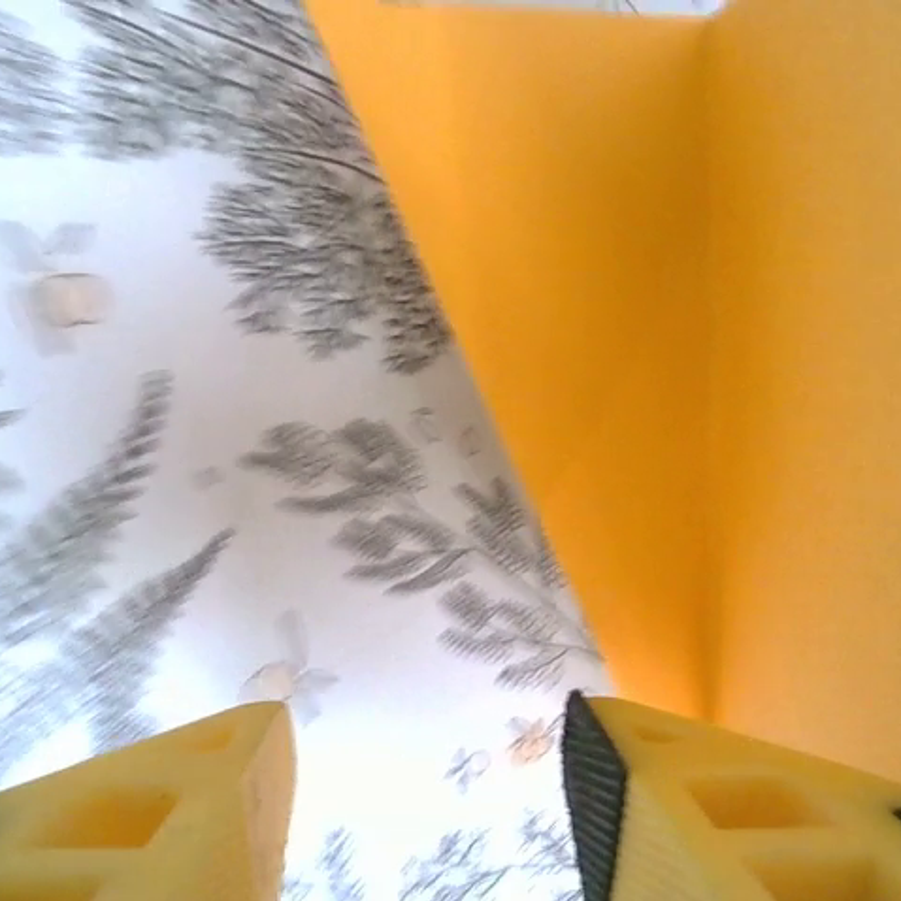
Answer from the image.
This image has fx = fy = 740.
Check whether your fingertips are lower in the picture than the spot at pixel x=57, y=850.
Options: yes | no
no

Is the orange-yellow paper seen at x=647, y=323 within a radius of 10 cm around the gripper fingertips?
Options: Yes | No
Yes

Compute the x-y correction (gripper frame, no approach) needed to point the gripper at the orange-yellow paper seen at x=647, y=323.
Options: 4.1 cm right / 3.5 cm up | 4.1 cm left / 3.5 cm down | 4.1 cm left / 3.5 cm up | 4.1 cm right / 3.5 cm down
4.1 cm right / 3.5 cm up

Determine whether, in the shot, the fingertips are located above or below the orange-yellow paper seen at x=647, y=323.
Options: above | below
below

